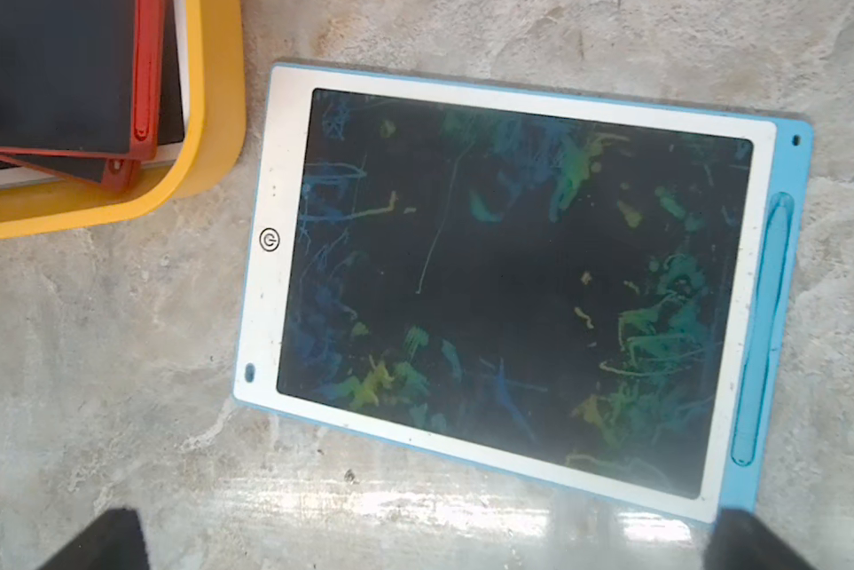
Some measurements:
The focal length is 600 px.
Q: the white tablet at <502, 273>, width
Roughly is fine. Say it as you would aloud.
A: Nineteen centimetres.
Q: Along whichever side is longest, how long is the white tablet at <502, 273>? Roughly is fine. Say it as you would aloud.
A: Twenty-seven centimetres.
